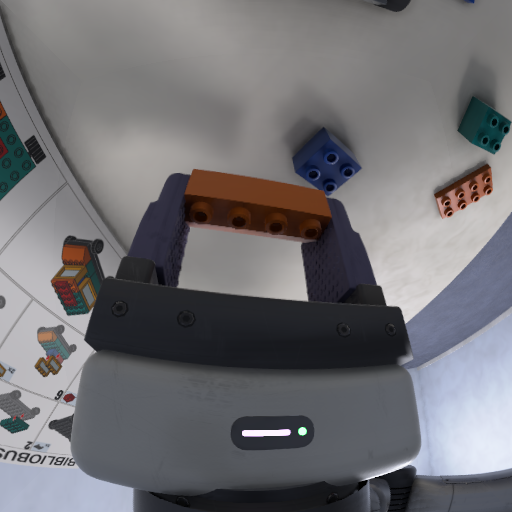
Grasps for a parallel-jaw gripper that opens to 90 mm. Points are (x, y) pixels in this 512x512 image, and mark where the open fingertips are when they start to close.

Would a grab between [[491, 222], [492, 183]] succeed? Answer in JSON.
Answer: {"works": false, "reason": "finger_hits_object"}

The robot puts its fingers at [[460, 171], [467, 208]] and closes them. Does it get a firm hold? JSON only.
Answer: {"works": true}

